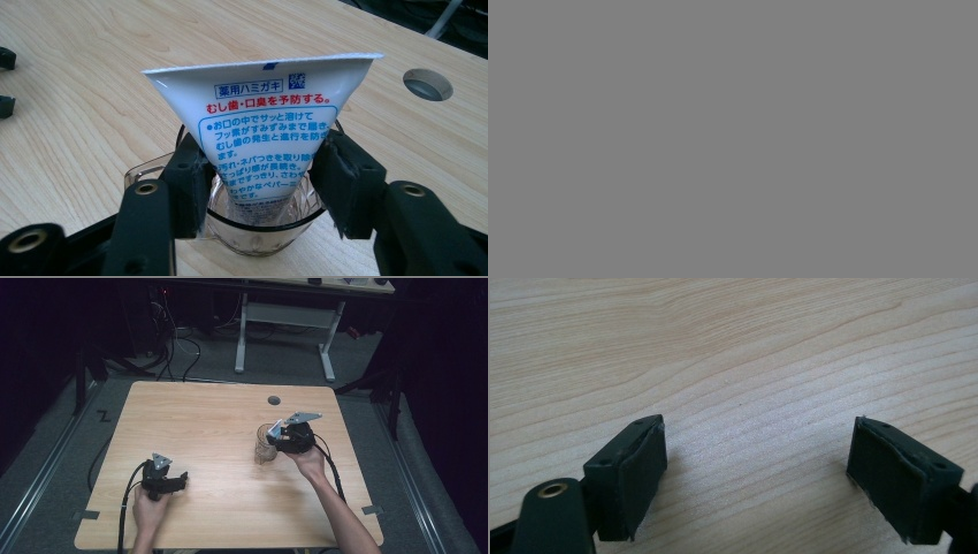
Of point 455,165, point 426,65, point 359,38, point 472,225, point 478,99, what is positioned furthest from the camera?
point 359,38

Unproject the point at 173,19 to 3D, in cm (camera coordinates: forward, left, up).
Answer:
(34.2, 9.7, 16.2)

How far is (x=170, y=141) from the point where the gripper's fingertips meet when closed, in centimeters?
14.3

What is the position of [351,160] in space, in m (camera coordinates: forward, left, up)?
(0.077, -0.033, -0.007)

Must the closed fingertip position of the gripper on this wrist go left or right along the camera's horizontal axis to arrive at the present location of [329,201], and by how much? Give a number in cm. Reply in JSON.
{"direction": "right", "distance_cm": 2.1}

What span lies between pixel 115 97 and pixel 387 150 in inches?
10.78

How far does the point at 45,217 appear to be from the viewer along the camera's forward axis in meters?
0.20

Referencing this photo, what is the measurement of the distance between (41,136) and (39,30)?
18.8cm

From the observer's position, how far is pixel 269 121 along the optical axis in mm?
73

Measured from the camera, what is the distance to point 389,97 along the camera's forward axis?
10.22 inches

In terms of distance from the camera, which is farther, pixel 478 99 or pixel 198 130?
pixel 478 99

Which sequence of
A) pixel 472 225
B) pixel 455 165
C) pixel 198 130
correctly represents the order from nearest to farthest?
pixel 198 130
pixel 472 225
pixel 455 165

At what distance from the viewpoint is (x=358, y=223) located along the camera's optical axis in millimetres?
77

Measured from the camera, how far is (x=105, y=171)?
21.7 cm

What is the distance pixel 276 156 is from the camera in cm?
7.9

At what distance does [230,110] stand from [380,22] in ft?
1.16

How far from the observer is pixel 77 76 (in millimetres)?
283

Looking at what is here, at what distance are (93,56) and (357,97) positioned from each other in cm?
31.1

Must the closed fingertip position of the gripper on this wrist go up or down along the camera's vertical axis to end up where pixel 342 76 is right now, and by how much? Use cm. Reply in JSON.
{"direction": "up", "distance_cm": 2.3}

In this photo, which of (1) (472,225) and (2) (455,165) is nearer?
(1) (472,225)

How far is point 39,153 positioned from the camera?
0.23 m

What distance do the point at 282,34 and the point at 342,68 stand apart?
28.0 centimetres

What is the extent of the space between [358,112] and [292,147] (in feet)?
0.66

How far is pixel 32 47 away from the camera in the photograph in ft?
1.03

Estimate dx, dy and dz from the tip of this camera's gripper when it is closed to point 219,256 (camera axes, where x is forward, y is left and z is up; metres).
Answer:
(0.066, 0.026, -0.079)

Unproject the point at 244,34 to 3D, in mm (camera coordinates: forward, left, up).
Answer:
(322, -1, 134)

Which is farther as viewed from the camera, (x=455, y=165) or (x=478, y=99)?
(x=478, y=99)
